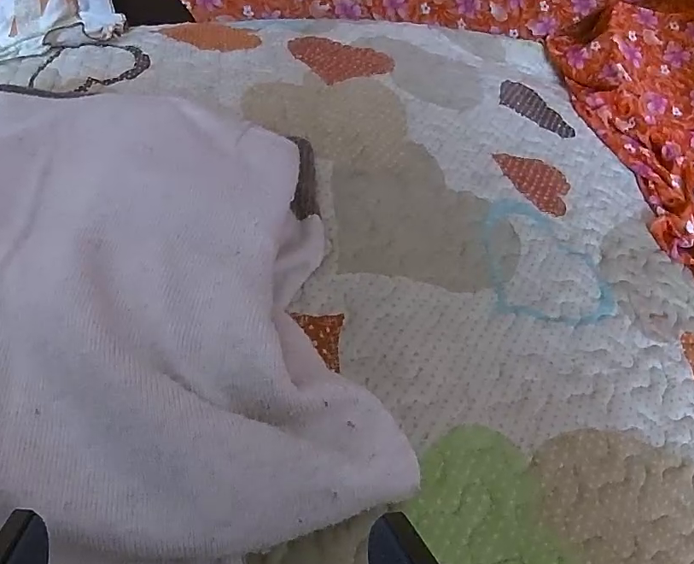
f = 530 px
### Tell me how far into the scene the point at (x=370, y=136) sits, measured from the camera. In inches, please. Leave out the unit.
13.2

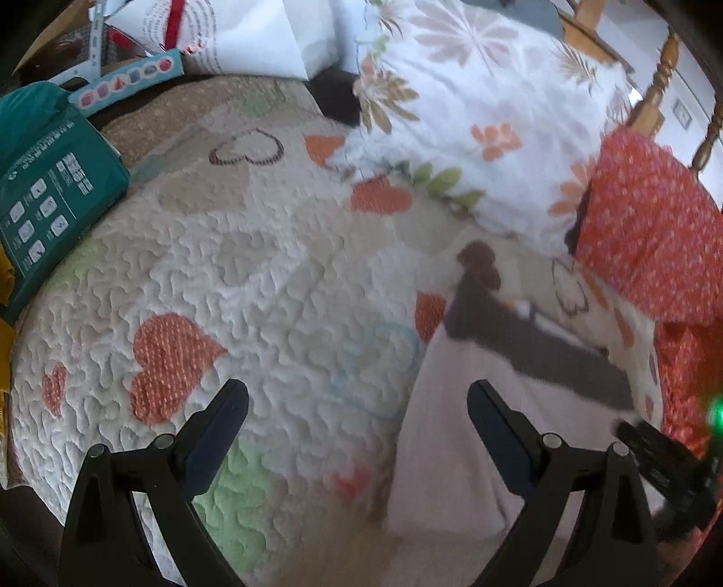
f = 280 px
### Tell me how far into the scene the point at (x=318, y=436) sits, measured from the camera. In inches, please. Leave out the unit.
7.2

